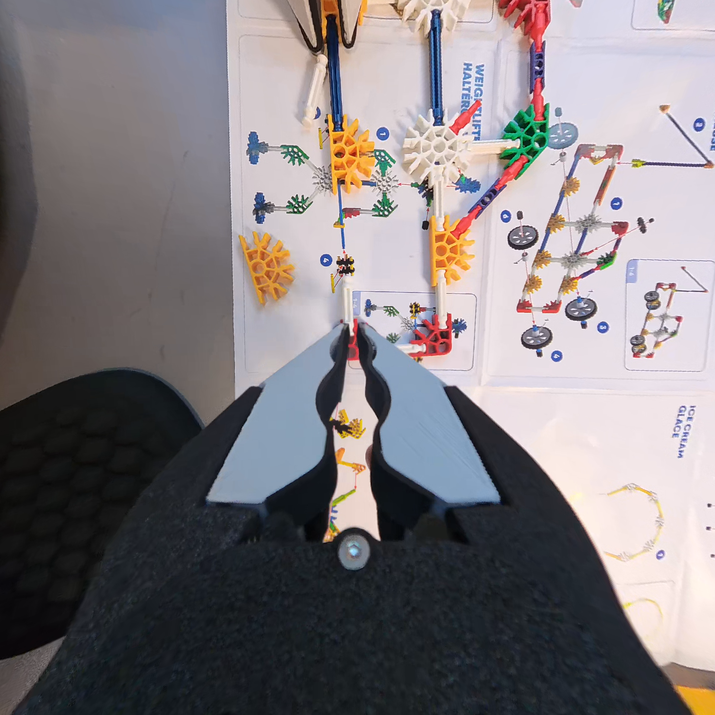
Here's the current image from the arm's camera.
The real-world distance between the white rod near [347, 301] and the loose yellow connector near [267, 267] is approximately 0.05 m.
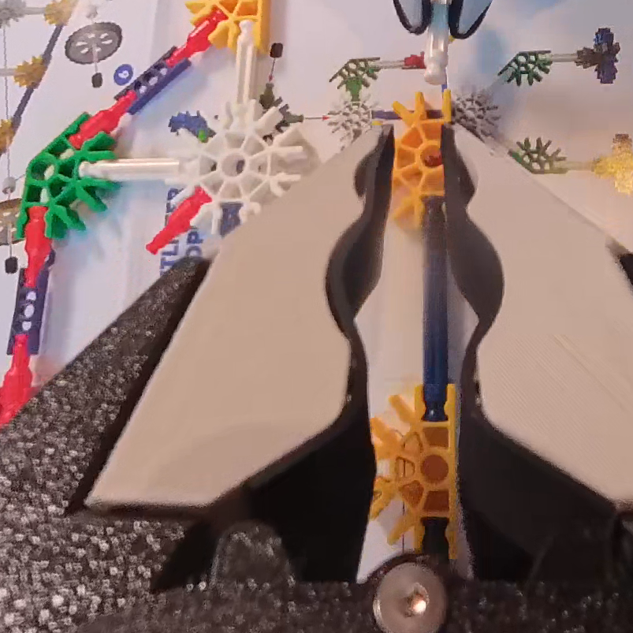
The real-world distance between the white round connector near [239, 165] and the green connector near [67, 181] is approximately 0.05 m.
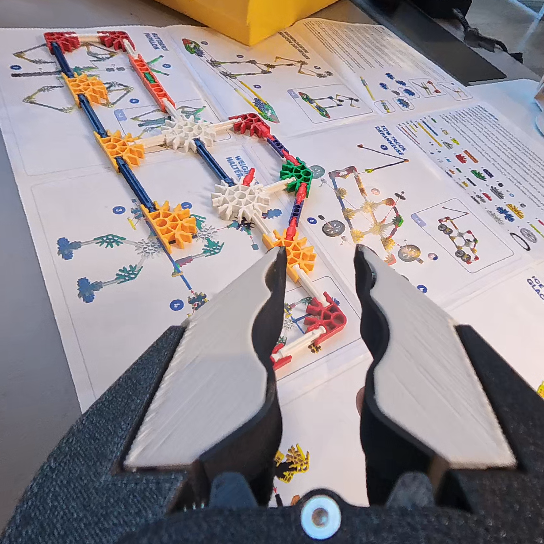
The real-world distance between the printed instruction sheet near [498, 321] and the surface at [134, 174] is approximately 0.25 m.
